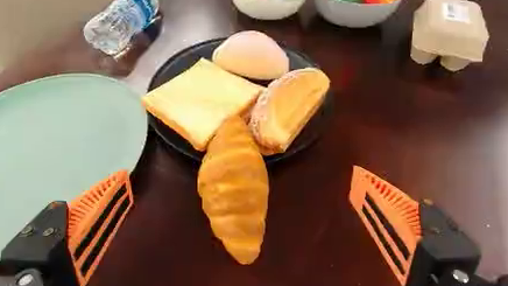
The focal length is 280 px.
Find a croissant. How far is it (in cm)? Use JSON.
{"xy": [235, 203], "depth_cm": 24.4}
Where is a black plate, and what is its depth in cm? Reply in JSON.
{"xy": [308, 135], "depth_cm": 33.9}
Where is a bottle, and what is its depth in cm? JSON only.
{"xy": [121, 21], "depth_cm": 46.9}
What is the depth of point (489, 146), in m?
0.337
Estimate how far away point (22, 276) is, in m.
0.101
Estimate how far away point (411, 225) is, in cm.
12.1
